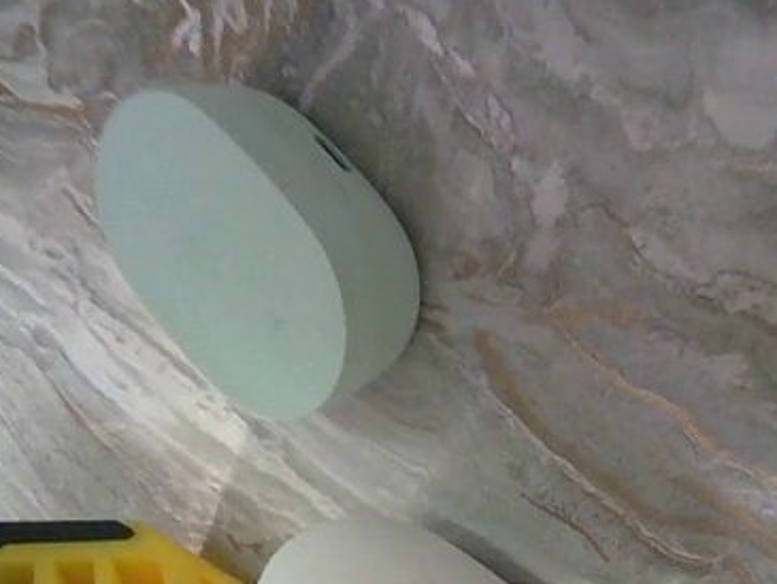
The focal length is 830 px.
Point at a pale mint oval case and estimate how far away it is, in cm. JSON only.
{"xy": [252, 246], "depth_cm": 12.3}
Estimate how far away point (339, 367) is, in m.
0.124
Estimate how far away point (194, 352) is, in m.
0.140
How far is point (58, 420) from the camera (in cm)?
21.8
